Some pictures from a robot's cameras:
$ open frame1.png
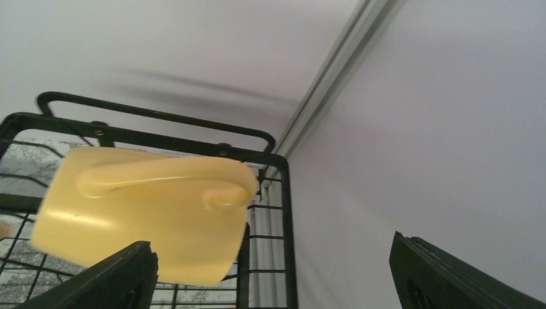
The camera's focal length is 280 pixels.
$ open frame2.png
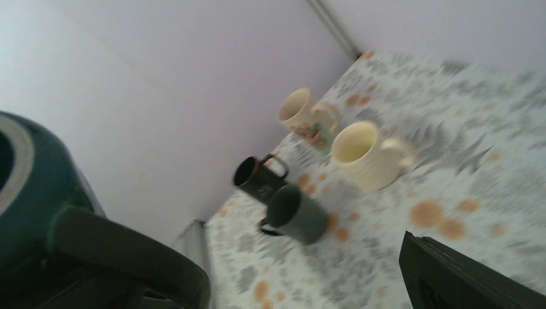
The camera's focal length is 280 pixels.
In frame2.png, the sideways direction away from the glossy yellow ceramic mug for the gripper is left.
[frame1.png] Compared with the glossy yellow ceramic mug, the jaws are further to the right in the image.
